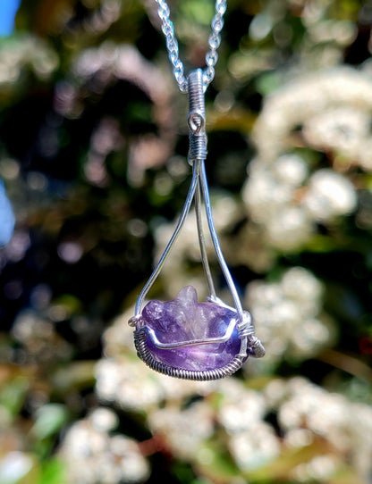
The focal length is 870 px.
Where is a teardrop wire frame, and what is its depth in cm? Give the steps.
Location: (240, 314)
Endpoints: (196, 379), (198, 159)
Size in the image = √((198 − 196)² + (379 − 159)²) = 220 px
True size ≈ 3.9 cm
Depth = focal length × true size / size in the image = 870 × 3.9 / 220 = 15.4 cm
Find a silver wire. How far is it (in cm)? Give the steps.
Location: (216, 242)
Endpoints: (200, 162), (241, 321)
Size in the image = √((241 − 200)² + (321 − 162)²) = 164 px
True size ≈ 2.8 cm
Depth = focal length × true size / size in the image = 870 × 2.8 / 164 = 14.9 cm
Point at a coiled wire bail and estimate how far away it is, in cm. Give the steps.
Location: (197, 116)
Endpoints: (196, 69), (198, 159)
Size in the image = √((198 − 196)² + (159 − 69)²) = 90 px
True size ≈ 1.6 cm
Depth = focal length × true size / size in the image = 870 × 1.6 / 90 = 15.5 cm
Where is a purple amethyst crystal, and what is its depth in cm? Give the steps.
Location: (190, 332)
Endpoints: (141, 318), (240, 346)
Size in the image = √((240 − 141)² + (346 − 318)²) = 103 px
True size ≈ 1.8 cm
Depth = focal length × true size / size in the image = 870 × 1.8 / 103 = 15.2 cm
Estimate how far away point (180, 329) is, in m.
0.156
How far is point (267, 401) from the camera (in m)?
0.232
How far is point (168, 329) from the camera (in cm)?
15.7
